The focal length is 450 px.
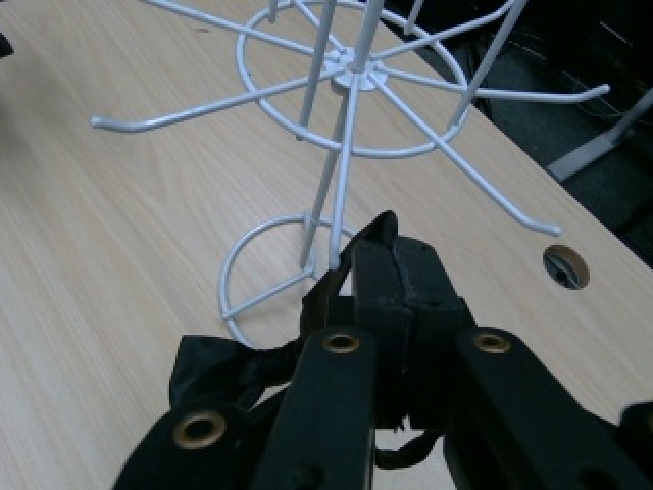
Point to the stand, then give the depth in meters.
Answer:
[347, 123], 0.174 meters

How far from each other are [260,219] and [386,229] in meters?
0.266

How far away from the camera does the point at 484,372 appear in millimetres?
64

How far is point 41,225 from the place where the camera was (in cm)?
34.7

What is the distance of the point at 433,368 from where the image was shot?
81mm

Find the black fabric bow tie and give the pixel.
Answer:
(227, 368)

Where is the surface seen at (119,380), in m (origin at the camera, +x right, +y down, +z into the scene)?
(-0.136, 0.090, 0.299)

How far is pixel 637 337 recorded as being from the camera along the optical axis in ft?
1.268

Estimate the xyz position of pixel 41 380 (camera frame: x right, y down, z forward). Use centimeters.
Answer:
(-18.1, 8.7, 29.2)

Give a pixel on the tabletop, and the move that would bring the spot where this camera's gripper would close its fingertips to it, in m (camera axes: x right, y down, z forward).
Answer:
(564,268), offset (0.222, 0.017, 0.316)

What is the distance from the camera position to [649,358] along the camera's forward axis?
0.378m

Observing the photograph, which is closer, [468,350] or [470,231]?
[468,350]

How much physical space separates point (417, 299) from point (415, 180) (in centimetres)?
36.8

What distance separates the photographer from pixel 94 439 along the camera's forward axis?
28.0cm

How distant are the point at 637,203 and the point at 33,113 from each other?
1.579 metres

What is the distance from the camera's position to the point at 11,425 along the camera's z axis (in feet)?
0.907

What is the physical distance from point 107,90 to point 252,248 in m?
0.217

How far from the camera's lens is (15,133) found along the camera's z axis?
0.385 m

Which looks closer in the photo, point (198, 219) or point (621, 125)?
point (198, 219)
